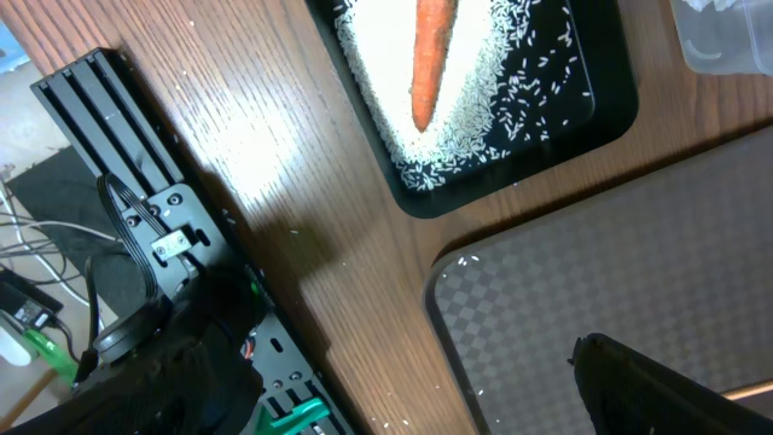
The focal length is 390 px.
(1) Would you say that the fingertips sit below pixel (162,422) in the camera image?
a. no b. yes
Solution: a.
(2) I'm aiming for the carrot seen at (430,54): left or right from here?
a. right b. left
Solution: a.
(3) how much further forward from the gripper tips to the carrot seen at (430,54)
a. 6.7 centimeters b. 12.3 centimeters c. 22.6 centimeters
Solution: c.
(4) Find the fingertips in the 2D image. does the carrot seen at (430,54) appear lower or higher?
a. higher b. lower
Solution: a.
